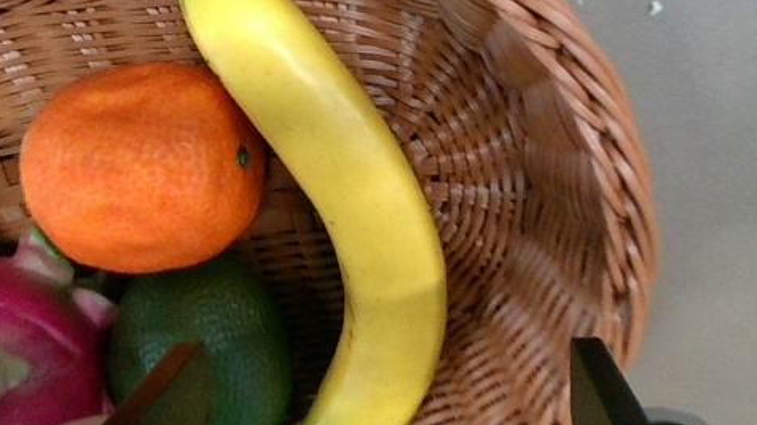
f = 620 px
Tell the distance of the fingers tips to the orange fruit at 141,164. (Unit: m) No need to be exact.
0.09 m
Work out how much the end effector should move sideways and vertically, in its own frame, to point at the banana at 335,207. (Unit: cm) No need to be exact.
left: 2 cm, up: 3 cm
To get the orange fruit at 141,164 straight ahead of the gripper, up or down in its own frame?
up
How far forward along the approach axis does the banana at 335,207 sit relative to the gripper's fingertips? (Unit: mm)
43 mm
